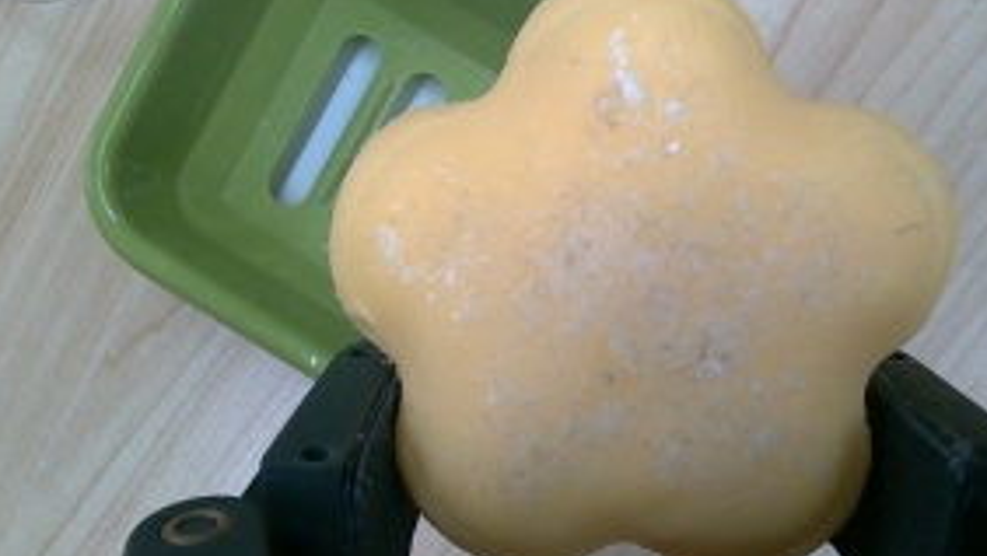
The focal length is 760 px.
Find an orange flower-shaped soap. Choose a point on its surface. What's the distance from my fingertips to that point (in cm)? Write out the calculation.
Where the fingertips would meet: at (607, 391), depth ≈ 11.2 cm
Orange flower-shaped soap: at (645, 239), depth ≈ 6.4 cm
Forward = object depth - fingertip depth = 6.4 - 11.2 = -4.8 cm
Right of the fingertips ≈ -0.1 cm
Down from the fingertips ≈ -1.4 cm
Straight-line distance = √(forward² + right² + down²) = √((-4.8)² + (-0.1)² + (-1.4)²) = 5.0 cm
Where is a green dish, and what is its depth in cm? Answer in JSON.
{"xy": [264, 26], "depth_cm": 16.4}
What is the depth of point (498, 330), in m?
0.07
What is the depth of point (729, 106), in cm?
6.3
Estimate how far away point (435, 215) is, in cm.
6.6
